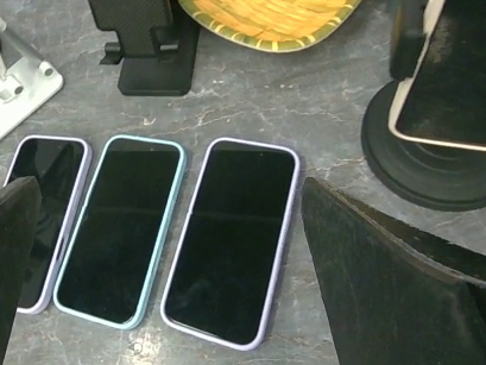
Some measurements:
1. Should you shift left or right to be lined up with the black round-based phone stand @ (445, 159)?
Right
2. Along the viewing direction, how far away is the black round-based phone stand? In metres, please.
0.318 m
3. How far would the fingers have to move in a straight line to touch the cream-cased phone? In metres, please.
0.134 m
